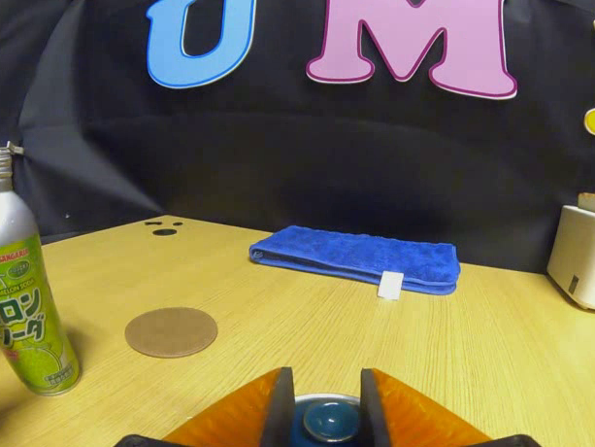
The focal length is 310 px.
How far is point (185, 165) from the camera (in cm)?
68.2
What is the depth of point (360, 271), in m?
0.497
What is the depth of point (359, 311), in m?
0.388
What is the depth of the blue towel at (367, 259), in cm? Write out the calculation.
True size ≈ 37.8 cm
Edge pixels: (251, 246), (459, 270)
Apparent size = √((459 − 251)² + (270 − 246)²) = 209 px
Distance from the camera = focal length × true size ÷ apparent size = 310 × 37.8 ÷ 209 = 56.1 cm
